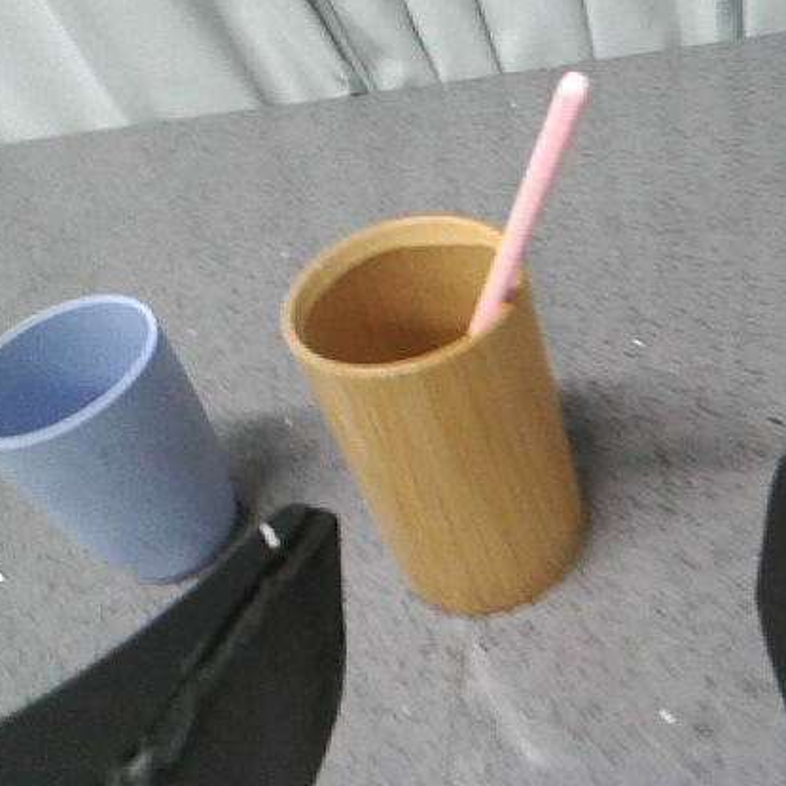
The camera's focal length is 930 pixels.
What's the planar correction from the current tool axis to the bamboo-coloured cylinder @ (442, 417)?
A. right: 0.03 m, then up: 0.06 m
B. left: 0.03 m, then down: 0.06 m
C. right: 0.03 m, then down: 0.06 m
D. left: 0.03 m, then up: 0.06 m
B.
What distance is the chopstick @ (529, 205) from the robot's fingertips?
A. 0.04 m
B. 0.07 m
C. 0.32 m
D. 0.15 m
D.
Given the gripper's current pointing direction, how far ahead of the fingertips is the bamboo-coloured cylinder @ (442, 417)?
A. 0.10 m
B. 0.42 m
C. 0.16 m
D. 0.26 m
C.
